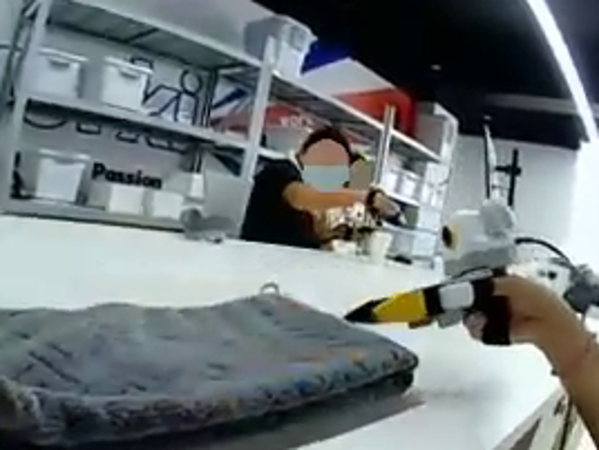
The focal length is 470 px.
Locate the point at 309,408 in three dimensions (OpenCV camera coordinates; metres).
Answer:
(0.009, 0.129, 0.317)

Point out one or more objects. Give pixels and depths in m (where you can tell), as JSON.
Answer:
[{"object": "grey towel", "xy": [159, 375], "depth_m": 0.249}, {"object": "person", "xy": [316, 189]}]

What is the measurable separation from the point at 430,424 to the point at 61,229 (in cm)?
93.5

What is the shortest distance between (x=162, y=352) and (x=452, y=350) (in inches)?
16.74

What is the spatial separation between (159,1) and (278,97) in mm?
1229

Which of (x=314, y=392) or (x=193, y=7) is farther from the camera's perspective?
(x=193, y=7)

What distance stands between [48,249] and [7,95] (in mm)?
2141

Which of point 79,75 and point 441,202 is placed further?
point 441,202

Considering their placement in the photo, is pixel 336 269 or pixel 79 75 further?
pixel 79 75

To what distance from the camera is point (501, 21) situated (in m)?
3.669

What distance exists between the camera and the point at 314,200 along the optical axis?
5.774 feet

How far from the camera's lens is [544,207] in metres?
5.596

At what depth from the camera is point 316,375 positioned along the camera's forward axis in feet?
0.987

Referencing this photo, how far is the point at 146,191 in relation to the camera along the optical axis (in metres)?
2.618

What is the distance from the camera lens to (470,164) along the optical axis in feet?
19.198

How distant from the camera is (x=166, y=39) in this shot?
269.4 centimetres

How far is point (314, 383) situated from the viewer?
294mm

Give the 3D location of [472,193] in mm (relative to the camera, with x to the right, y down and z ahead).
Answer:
(2219, -436, 5749)
